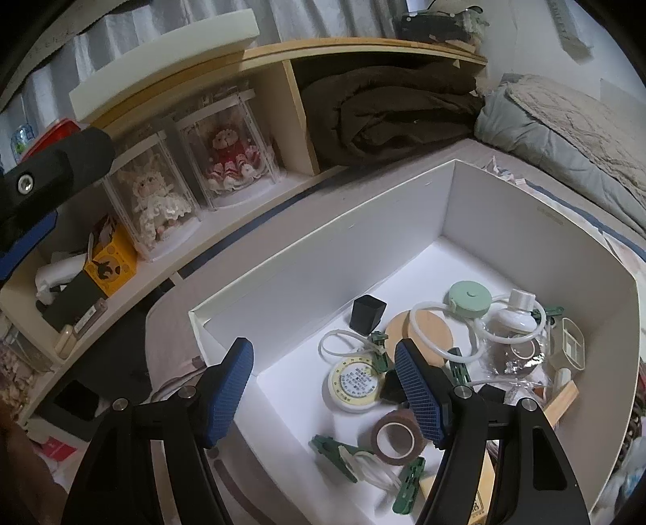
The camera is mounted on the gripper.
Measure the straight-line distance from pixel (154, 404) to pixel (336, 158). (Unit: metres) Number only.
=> 0.448
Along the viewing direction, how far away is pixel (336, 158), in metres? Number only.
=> 0.419
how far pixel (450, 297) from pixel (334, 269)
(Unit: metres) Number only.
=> 0.128
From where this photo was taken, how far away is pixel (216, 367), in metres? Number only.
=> 0.086
